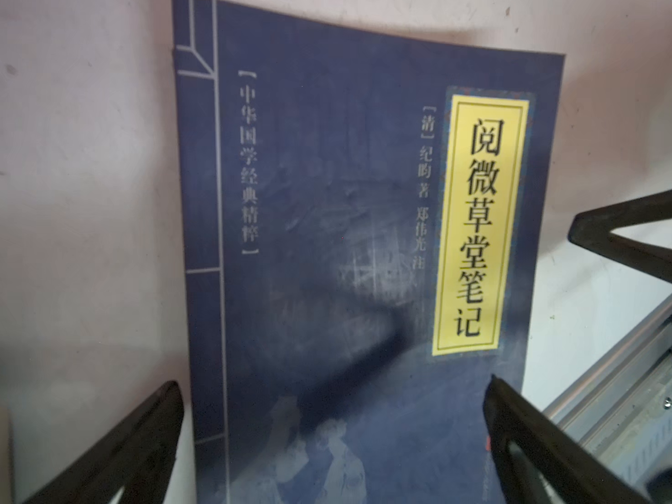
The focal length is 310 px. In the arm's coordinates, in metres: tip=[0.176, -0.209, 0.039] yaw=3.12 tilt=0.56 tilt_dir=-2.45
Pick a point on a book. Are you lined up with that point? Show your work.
Book: at (366, 147)
Going straight down, the gripper lands at: (311, 370)
Offset right in the picture ≈ 0.017 m
Offset up in the picture ≈ 0.073 m
Picture right, in the arm's axes = (cos(yaw), sin(yaw)) = (cos(3.12), sin(3.12)) = (-1.000, 0.022)
Picture up, in the arm's axes = (-sin(yaw), cos(yaw)) = (-0.022, -1.000)
Move = offset right * picture right + offset up * picture up = 0.017 * (-1.000, 0.022) + 0.073 * (-0.022, -1.000) = (-0.019, -0.073) m
Target = tip + move = (0.176, -0.209) + (-0.019, -0.073) = (0.157, -0.282) m
Length of the move = sqrt((-0.019)^2 + (-0.073)^2) = 0.075 m
Lined up (within 0.02 m)? 0.075 >= 0.02, so no
